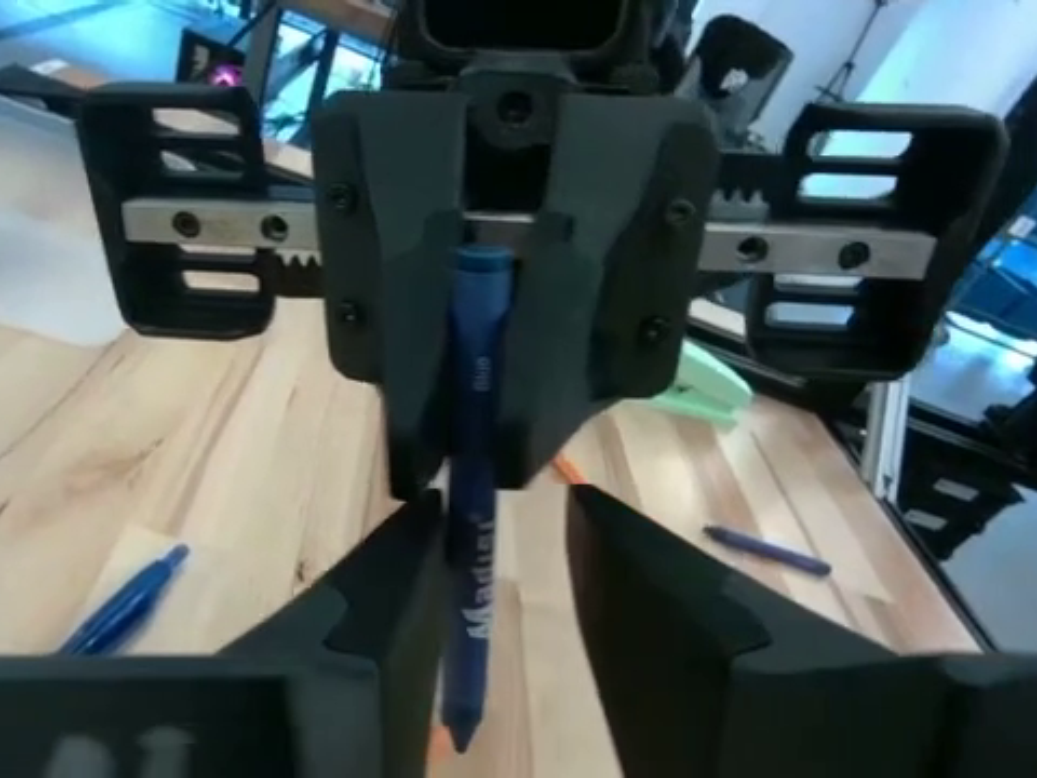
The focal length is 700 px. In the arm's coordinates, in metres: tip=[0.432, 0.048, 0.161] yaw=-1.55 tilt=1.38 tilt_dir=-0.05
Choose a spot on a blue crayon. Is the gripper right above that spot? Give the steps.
Blue crayon: at (472, 411)
Spot straight below the gripper: (504, 517)
Gap right in the image ~ -0.014 m
Gap up in the image ~ -0.009 m (measured in the arm's xy plane; from this camera angle, the point appears above the landing spot)
Image right, in the arm's axes = (cos(yaw), sin(yaw)) = (cos(-1.55), sin(-1.55)) = (0.021, -1.000)
Image up, in the arm's axes = (-sin(yaw), cos(yaw)) = (1.000, 0.021)
Move = gap right * image right + gap up * image up = -0.014 * (0.021, -1.000) + (-0.009) * (1.000, 0.021) = (-0.009, 0.014) m
Goal = tip + move = (0.432, 0.048) + (-0.009, 0.014) = (0.423, 0.062) m
Length of the move = sqrt((-0.009)**2 + 0.014**2) = 0.017 m
Lined up (within 0.02 m)? 0.017 < 0.02, so yes
